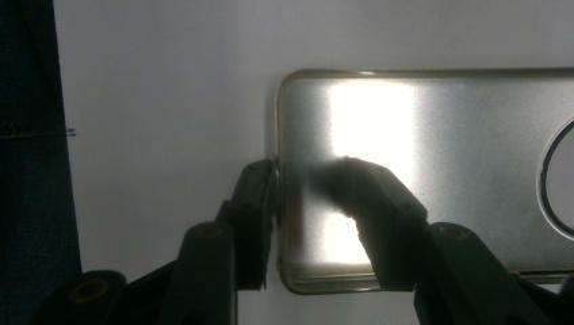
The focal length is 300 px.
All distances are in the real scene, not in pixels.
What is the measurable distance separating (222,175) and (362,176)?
0.170 ft

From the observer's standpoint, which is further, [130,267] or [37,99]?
[37,99]

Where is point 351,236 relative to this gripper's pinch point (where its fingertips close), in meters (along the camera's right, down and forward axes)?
(0.017, 0.023, 0.004)

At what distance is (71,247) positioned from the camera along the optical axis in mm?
164

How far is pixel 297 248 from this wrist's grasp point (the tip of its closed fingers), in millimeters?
28

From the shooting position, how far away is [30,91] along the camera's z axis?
0.529 feet

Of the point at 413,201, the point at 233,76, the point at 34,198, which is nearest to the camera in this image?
the point at 413,201

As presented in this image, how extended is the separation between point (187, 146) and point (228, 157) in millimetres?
15

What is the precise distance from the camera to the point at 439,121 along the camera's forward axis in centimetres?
11.1

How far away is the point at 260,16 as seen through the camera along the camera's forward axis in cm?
10.2

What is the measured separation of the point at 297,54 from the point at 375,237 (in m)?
0.067

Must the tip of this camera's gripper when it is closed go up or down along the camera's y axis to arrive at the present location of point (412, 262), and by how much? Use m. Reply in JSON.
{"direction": "down", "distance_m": 0.017}

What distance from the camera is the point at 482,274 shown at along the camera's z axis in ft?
0.171

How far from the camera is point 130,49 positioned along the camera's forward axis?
0.335ft

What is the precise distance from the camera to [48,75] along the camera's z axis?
166 mm

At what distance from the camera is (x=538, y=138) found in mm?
115

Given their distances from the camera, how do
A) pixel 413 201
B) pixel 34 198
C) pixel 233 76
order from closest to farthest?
pixel 413 201
pixel 233 76
pixel 34 198

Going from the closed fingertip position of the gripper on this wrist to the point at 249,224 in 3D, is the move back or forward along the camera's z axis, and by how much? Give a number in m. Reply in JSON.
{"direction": "back", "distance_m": 0.045}

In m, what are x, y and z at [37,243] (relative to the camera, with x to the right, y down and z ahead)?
(-0.136, 0.044, 0.159)

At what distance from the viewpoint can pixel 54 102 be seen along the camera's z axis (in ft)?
0.563

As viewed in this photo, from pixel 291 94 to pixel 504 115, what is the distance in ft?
0.270

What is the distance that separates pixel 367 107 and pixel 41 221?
18.0 cm

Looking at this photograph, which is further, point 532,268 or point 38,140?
point 38,140

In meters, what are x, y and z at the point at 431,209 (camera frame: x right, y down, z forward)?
(0.058, 0.019, 0.117)

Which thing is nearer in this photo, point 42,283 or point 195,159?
point 195,159

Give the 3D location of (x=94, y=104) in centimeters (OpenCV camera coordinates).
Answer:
(-6.9, -2.1, 10.4)
